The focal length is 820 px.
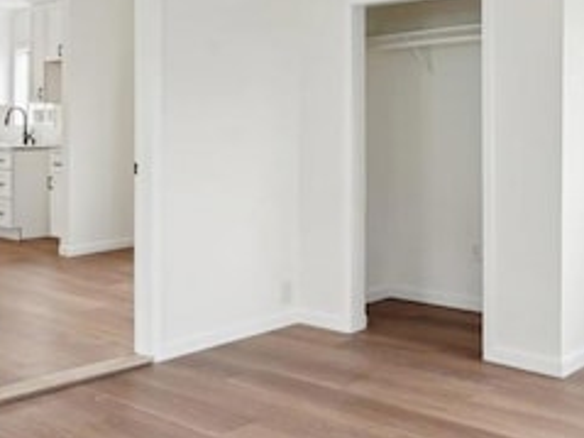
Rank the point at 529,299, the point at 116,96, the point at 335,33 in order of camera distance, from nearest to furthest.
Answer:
the point at 529,299
the point at 335,33
the point at 116,96

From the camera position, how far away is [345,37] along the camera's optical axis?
4.87 m

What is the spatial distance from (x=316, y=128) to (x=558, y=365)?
6.64 ft

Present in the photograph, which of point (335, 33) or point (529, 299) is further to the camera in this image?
point (335, 33)

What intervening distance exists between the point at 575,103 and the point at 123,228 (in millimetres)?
5299

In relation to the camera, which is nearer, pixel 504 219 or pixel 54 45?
pixel 504 219

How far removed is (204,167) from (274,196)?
0.60 metres

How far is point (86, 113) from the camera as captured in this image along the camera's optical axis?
7866mm

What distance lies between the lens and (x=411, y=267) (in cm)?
590

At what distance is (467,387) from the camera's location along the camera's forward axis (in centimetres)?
396

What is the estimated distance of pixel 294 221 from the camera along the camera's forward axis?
523 centimetres

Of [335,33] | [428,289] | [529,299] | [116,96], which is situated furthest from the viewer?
[116,96]

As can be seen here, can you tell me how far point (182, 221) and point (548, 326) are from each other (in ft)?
6.60

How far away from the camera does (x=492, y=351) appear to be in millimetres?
4330

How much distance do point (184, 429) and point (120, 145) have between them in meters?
5.02

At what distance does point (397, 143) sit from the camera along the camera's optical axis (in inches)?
229

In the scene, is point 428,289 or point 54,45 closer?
point 428,289

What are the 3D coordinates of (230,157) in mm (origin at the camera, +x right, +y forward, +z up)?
(-344, 4812, 371)

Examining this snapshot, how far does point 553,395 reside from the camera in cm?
381

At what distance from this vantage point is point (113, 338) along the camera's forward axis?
4.89m

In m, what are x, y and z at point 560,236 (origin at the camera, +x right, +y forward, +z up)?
(1.34, 3.99, -0.08)

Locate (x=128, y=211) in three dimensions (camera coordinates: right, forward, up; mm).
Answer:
(-1585, 8294, 107)

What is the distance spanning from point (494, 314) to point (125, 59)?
16.9 ft
